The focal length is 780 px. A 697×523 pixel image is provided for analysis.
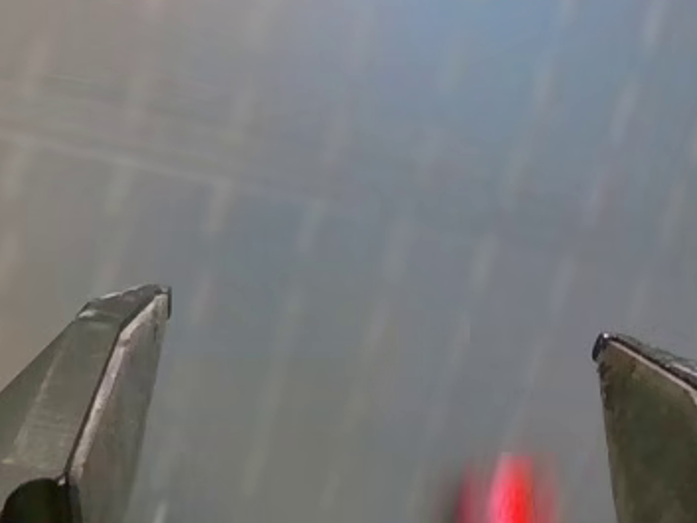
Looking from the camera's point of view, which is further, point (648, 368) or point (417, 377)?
point (417, 377)

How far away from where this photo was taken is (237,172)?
199 mm

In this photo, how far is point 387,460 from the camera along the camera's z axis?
22.3cm

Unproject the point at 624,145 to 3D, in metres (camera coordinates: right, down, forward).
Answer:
(0.073, -0.031, 0.210)

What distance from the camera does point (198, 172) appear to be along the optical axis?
198 mm

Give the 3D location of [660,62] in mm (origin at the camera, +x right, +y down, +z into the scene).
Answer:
(81, -52, 207)

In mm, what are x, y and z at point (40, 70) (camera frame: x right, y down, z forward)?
(-74, -46, 188)

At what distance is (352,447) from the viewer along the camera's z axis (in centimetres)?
22.0

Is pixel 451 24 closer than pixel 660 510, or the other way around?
pixel 660 510

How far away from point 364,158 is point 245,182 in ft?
0.101

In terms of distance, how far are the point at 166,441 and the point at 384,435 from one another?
61mm

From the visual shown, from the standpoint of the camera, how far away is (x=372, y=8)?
0.638 ft

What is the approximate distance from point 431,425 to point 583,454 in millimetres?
48

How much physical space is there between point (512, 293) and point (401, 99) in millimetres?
61

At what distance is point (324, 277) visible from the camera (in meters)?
0.207

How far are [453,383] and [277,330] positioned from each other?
52 millimetres

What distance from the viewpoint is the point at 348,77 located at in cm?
19.8

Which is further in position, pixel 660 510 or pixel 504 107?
pixel 504 107

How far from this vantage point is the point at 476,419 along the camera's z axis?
0.732ft

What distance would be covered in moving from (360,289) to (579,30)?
3.42 inches

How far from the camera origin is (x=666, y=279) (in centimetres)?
22.0
